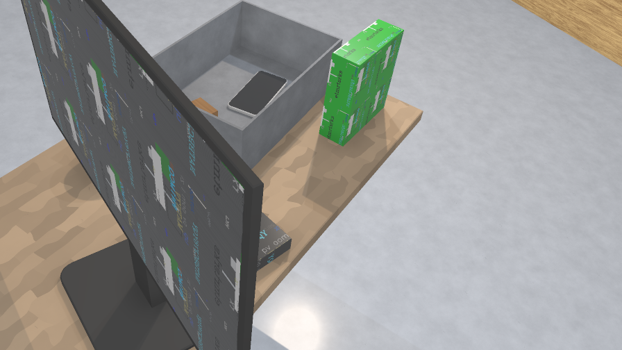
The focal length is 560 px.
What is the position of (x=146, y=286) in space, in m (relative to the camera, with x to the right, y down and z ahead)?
(-0.232, 0.157, 0.782)

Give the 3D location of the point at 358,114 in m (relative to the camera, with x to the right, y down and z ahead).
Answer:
(0.095, -0.120, 1.112)

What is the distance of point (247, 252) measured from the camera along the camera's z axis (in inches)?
15.09

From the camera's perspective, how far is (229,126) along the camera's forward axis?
950 mm

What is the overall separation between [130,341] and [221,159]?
0.508 metres

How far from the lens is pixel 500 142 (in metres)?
2.245

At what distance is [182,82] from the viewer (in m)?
1.184

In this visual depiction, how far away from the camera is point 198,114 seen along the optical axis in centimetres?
37.9

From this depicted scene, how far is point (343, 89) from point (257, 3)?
195.1 centimetres

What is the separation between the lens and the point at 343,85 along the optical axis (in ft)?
3.396

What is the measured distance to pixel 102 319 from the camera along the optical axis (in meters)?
0.784

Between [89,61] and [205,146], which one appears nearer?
[205,146]

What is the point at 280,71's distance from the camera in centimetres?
128.3

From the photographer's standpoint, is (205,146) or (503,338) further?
(503,338)

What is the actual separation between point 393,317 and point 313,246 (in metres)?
0.333

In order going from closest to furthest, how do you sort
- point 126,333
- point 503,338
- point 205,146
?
1. point 205,146
2. point 126,333
3. point 503,338

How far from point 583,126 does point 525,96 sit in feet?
0.902

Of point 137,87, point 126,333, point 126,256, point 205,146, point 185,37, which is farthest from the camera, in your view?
point 185,37

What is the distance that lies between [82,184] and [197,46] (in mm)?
388

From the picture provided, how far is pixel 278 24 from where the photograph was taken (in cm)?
124.8

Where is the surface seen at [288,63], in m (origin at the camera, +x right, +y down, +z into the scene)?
(-0.053, -0.261, 1.300)

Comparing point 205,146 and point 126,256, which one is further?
point 126,256

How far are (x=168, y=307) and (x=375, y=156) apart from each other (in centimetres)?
51.0
